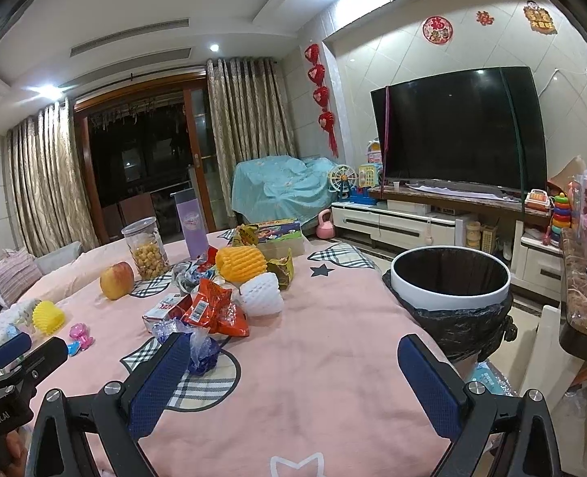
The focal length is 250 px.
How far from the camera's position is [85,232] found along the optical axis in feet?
6.374

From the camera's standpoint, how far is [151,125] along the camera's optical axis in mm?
2842

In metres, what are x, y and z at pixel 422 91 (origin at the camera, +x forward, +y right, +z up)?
(1.221, 0.795, 0.943)

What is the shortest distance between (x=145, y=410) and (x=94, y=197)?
2979 millimetres

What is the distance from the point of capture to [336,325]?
0.975 feet

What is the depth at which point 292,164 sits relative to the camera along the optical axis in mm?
2432

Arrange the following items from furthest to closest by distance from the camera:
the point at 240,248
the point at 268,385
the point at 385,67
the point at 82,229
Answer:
the point at 82,229 > the point at 385,67 > the point at 240,248 > the point at 268,385

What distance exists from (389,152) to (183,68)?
2.423 m

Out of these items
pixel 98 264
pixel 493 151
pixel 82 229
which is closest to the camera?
pixel 493 151

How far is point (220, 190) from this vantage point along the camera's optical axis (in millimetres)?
2824

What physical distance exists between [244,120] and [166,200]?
1.851 m

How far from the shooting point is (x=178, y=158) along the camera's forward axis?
3.298 meters

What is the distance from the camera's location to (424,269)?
415 millimetres

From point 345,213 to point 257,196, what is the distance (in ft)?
2.770

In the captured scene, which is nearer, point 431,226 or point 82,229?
point 431,226

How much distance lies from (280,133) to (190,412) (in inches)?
120.94

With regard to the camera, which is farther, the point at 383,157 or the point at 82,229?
the point at 82,229

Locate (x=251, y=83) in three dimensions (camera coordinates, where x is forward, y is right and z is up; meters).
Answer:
(2.550, -0.494, 1.865)

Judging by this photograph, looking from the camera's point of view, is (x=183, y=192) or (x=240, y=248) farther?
(x=183, y=192)

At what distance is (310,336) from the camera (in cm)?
28.6

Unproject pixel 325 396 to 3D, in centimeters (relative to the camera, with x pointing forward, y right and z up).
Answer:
(19.4, 3.0, -14.3)

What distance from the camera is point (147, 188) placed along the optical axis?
326.6 centimetres

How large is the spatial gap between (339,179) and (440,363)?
2.104 metres
